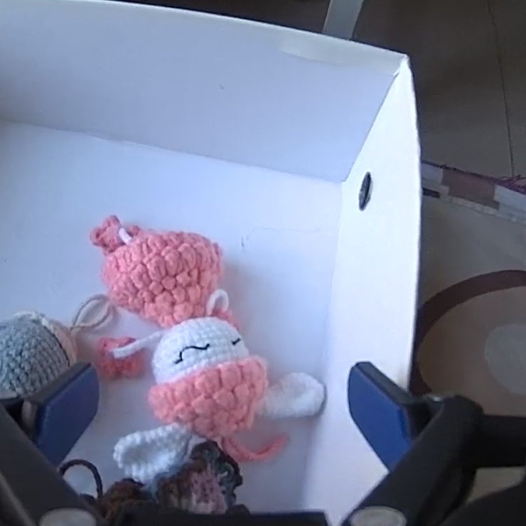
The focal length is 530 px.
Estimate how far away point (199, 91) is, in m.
0.265
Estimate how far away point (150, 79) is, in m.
0.263
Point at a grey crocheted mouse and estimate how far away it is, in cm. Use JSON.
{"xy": [14, 355], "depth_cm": 21.4}
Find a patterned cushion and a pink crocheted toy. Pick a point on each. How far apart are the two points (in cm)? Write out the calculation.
Patterned cushion: pixel (522, 316), depth ≈ 29.0 cm
Pink crocheted toy: pixel (163, 274), depth ≈ 24.2 cm
Difference in the image plane ≈ 21.5 cm
Depth difference = 29.0 − 24.2 = 4.8 cm
Distance = √(difference in the image plane² + depth difference²) = √(21.5² + 4.8²) = 22.0 cm
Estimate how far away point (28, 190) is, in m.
0.307
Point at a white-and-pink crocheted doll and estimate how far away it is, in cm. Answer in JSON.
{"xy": [210, 373], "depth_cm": 21.8}
